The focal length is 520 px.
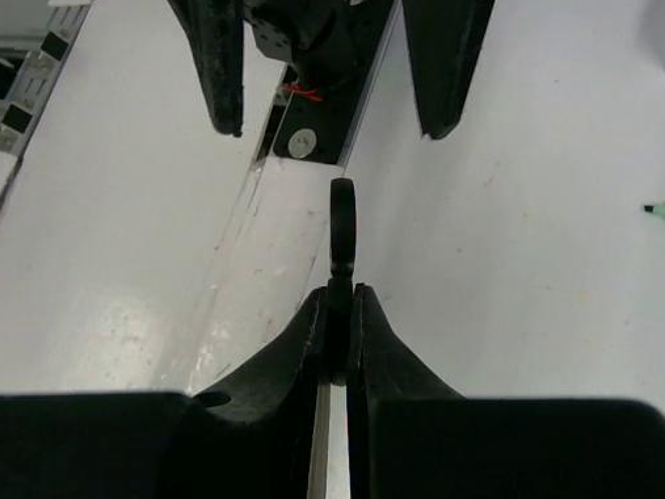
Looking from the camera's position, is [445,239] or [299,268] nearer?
[445,239]

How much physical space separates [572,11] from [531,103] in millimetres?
88

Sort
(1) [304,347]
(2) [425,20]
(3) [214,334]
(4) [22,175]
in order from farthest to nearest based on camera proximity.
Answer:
(4) [22,175] > (3) [214,334] > (2) [425,20] > (1) [304,347]

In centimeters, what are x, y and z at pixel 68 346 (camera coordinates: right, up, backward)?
(-27.2, -9.9, -55.3)

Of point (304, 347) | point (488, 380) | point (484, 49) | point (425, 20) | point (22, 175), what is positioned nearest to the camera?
point (304, 347)

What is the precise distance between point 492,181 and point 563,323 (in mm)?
119

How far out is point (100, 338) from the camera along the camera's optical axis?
53.6 cm

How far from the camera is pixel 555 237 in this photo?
0.360 meters

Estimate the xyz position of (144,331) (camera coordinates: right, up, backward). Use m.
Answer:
(-0.180, -0.079, -0.511)

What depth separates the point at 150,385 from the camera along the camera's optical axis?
19.18 inches

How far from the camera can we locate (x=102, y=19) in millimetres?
723

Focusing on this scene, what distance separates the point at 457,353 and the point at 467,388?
0.024 meters

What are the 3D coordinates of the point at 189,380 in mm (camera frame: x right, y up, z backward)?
(-125, -115, -467)

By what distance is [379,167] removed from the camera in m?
0.445

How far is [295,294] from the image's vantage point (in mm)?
444

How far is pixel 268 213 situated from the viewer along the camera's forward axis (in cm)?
48.5

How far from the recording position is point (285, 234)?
0.469 meters

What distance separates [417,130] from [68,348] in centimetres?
41.6

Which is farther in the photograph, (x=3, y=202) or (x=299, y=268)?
(x=3, y=202)

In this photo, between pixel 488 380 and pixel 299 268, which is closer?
pixel 488 380

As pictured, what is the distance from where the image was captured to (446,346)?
0.373 m

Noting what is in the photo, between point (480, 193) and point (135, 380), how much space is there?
1.169ft

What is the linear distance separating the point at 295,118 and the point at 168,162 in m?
0.162
